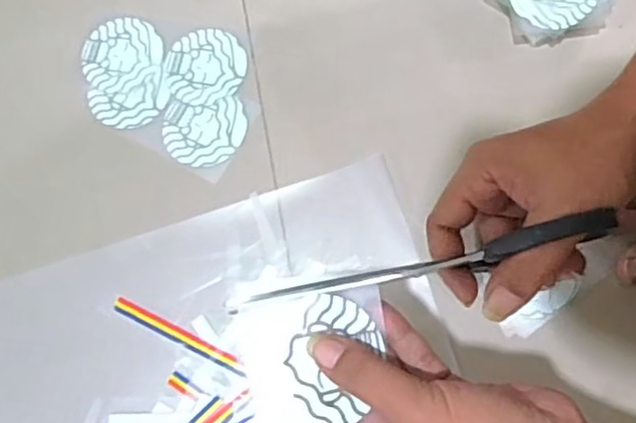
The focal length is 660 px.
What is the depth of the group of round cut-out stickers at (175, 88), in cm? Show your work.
Edges: (80, 71), (248, 71)
Physical size: about 14.0 cm
Apparent size = 248 - 80 = 168 px
Distance from the camera = focal length * physical size / apparent size = 660 * 14.0 / 168 = 55.0 cm
